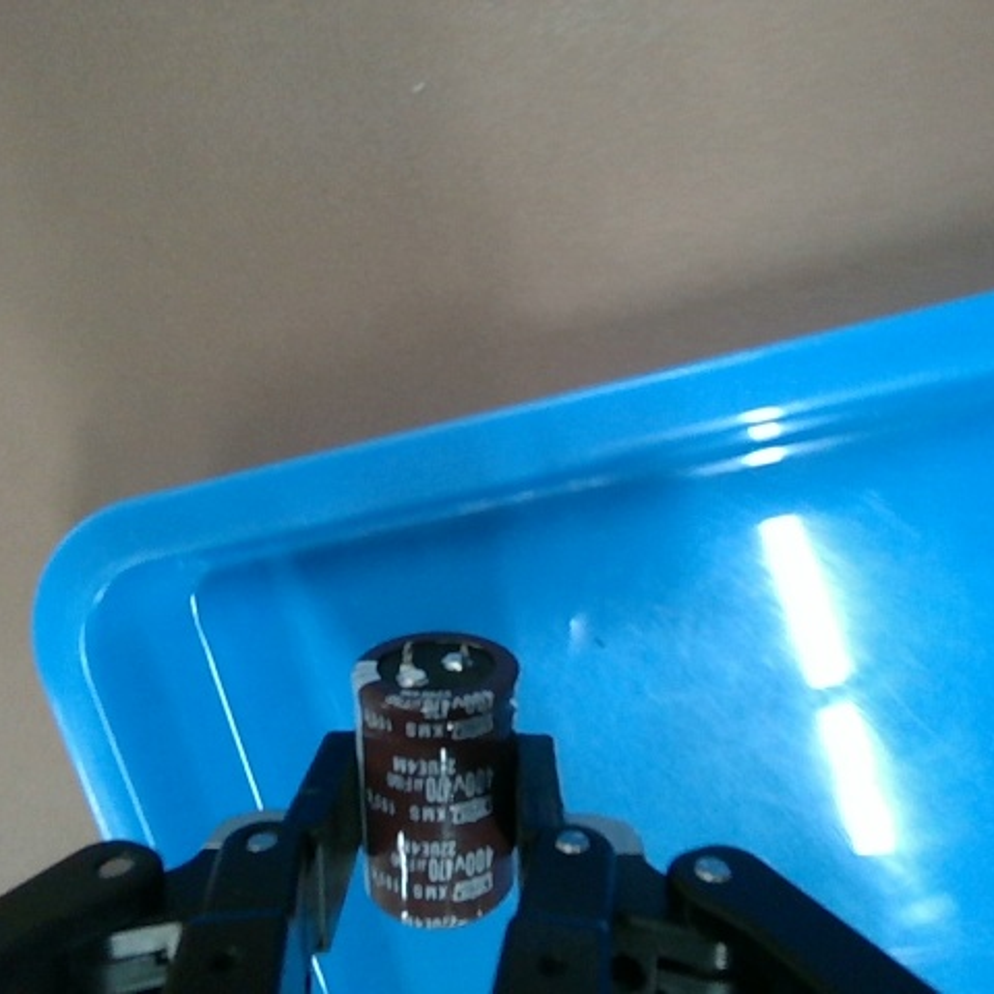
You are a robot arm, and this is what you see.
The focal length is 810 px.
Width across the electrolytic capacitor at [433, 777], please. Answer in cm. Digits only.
2.7
